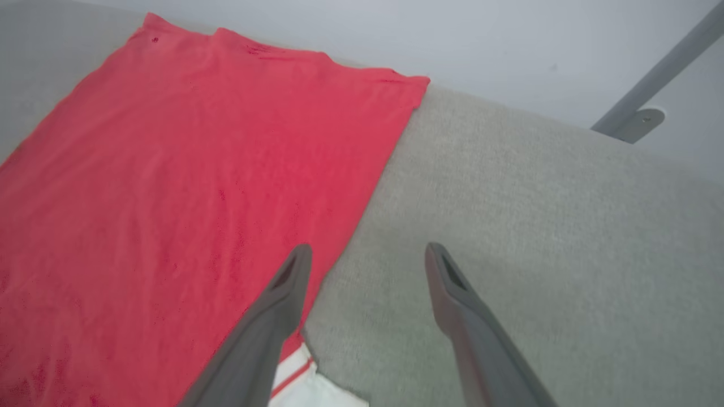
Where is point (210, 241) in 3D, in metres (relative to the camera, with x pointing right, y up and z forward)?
(-0.127, -0.033, 0.237)

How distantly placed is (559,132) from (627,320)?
0.601 ft

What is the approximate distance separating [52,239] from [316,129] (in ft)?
0.88

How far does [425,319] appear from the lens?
0.21 meters

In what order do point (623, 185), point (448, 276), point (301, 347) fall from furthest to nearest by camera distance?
point (623, 185), point (301, 347), point (448, 276)

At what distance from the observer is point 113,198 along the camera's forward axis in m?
0.26

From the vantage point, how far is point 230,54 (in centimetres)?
33.9

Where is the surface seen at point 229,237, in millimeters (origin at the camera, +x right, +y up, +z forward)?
(-112, -30, 238)

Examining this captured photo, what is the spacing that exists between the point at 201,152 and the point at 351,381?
246 millimetres

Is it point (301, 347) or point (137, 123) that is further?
point (137, 123)

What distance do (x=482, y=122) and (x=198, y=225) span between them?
0.959ft

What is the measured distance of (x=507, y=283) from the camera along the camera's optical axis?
226 millimetres

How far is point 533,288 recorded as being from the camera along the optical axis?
225mm

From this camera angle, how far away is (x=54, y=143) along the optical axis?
0.29 meters

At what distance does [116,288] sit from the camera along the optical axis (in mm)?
218

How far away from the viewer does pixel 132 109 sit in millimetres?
302

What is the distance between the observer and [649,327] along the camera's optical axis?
21.5cm

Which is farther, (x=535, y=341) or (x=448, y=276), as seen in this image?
(x=535, y=341)

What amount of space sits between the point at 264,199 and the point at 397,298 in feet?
0.47

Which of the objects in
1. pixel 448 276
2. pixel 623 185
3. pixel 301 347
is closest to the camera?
pixel 448 276

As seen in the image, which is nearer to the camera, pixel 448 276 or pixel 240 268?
pixel 448 276

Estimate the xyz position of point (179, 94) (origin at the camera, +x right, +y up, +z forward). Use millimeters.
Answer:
(-204, 121, 310)

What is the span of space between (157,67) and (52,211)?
7.70 inches
